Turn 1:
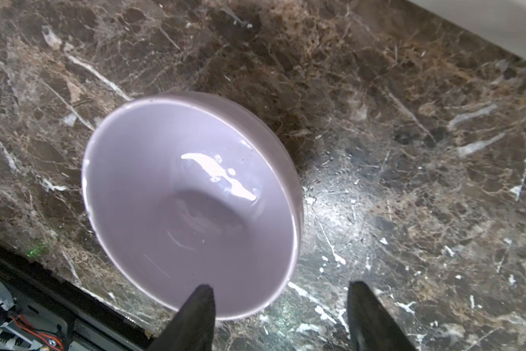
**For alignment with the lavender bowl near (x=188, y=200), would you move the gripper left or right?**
left

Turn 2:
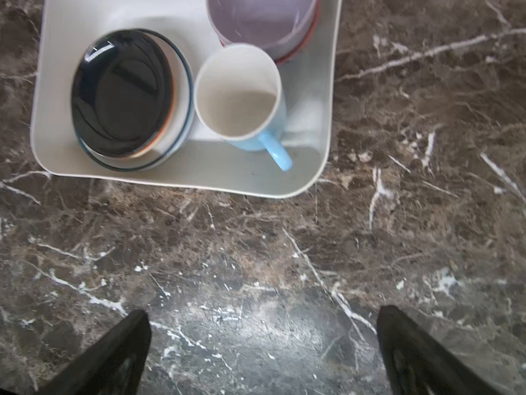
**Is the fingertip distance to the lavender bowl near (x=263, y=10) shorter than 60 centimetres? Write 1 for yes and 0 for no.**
1

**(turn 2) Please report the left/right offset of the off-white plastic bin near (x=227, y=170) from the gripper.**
4.9 centimetres left

